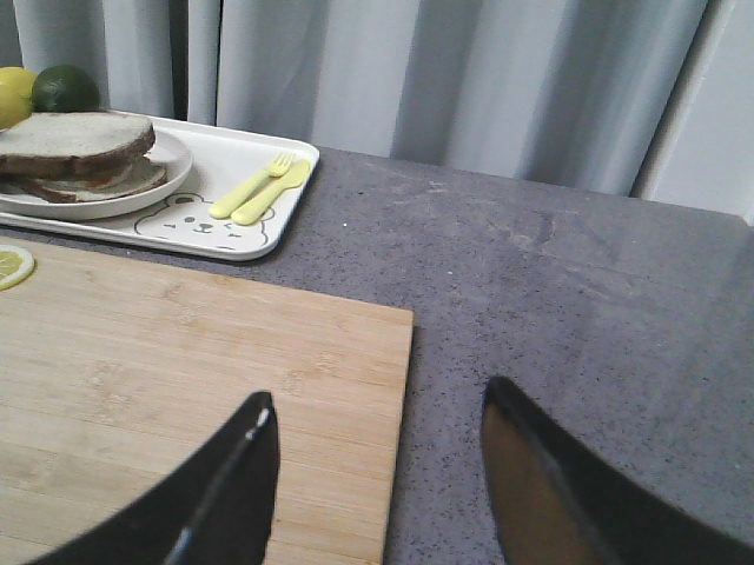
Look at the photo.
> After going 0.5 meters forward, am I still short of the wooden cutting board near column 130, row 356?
No
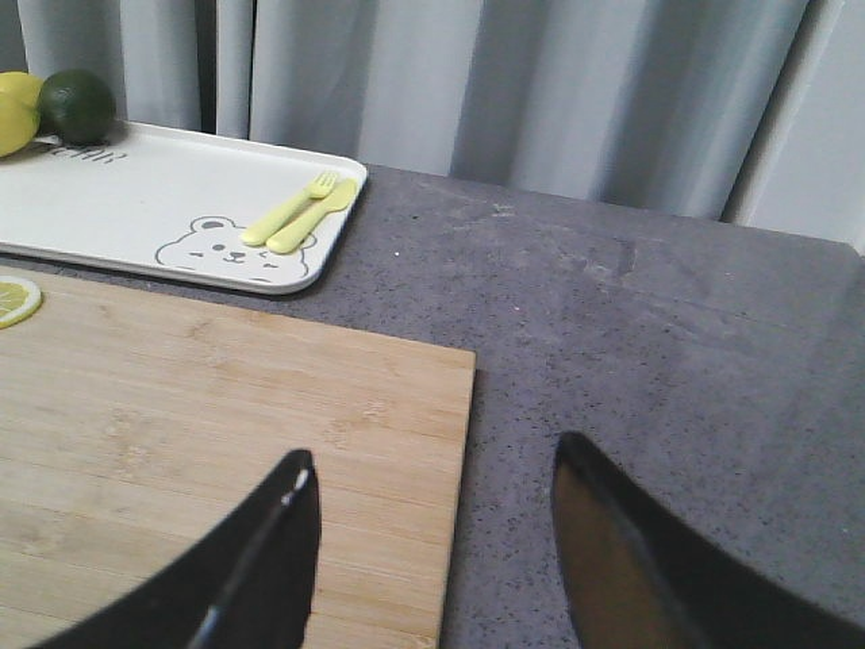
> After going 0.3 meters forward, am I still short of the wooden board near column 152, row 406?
No
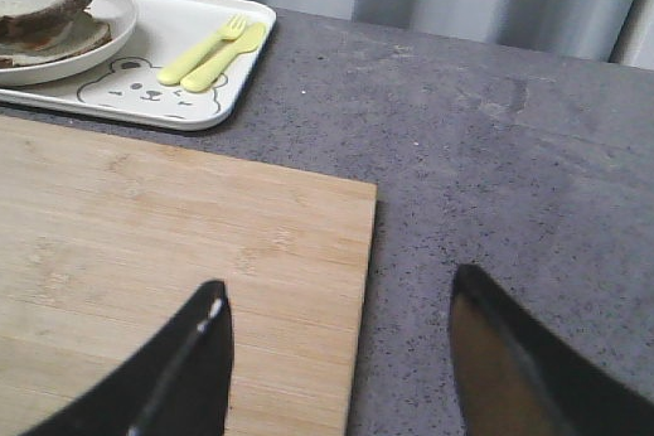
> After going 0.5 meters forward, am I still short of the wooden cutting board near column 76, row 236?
No
